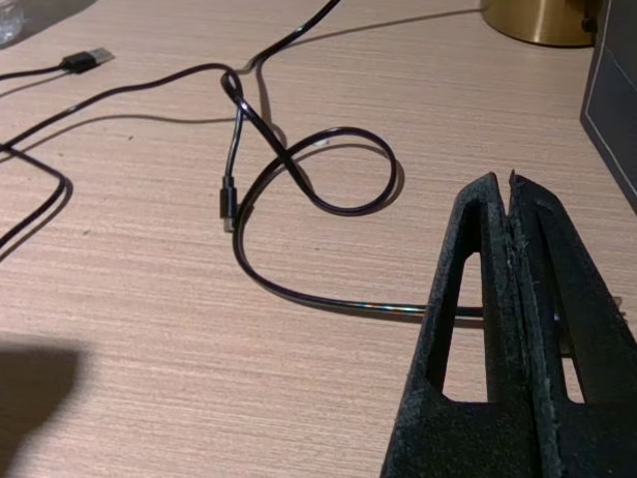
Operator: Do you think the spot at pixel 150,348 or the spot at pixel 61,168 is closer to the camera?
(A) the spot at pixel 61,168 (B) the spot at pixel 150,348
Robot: B
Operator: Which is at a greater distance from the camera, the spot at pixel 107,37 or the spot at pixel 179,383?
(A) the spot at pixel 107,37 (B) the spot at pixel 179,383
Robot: A
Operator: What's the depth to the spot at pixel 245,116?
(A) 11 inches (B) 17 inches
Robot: B
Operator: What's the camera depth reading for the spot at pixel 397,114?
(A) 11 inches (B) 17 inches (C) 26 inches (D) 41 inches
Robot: B
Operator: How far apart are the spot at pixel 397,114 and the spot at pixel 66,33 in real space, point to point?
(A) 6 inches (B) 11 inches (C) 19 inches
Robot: B
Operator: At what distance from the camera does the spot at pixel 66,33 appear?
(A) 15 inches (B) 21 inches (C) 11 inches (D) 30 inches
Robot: B
